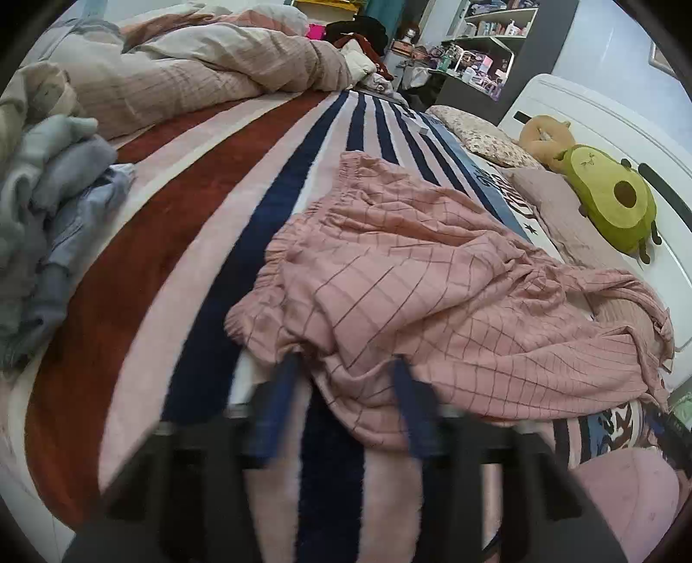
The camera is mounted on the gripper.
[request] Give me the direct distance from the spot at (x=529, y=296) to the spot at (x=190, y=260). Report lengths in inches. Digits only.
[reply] 11.8
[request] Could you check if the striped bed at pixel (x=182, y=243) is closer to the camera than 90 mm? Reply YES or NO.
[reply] NO
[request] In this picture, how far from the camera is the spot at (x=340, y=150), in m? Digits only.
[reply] 0.380
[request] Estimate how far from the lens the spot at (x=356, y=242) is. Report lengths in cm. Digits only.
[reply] 19.8
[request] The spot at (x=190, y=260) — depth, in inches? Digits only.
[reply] 6.5
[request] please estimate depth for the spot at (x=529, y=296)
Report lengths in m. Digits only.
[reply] 0.220
